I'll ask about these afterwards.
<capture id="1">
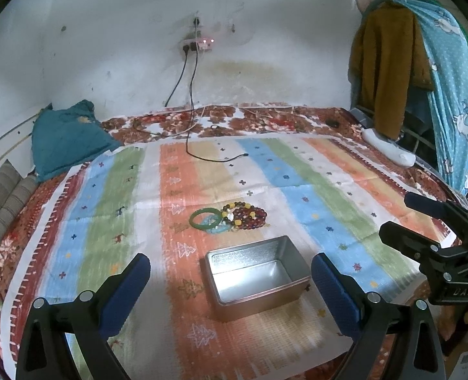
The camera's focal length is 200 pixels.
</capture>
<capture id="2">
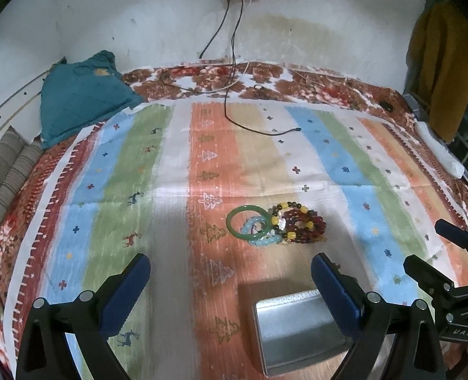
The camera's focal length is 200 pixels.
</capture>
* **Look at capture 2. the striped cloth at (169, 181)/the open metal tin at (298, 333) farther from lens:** The striped cloth
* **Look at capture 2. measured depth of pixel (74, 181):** 36.1 cm
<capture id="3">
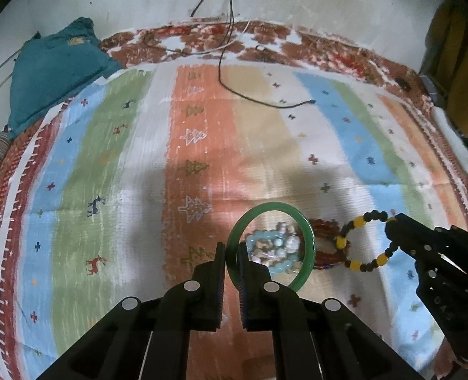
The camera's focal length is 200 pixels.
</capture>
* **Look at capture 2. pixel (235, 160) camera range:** 42.9 cm
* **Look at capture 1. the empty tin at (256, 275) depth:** 31.4 cm
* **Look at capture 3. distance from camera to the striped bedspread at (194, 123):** 32.3 cm
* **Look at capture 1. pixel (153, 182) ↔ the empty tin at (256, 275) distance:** 38.6 cm
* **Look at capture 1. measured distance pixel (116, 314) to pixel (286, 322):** 26.5 cm
